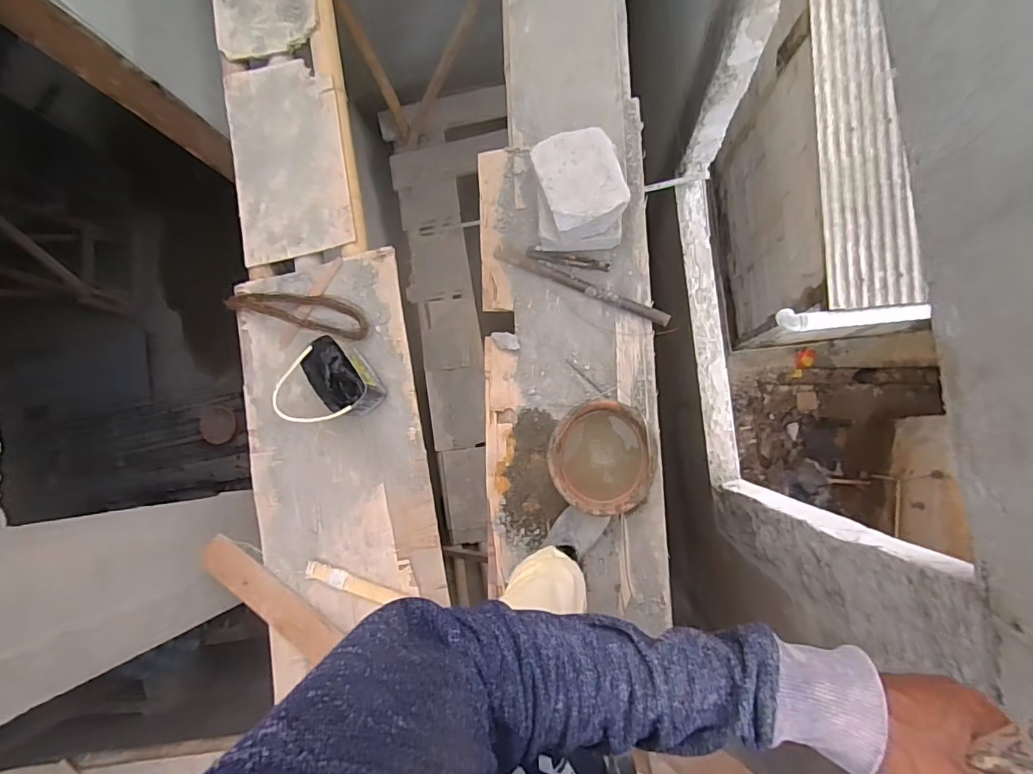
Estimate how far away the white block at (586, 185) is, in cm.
119.3
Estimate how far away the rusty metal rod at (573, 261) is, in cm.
133.1
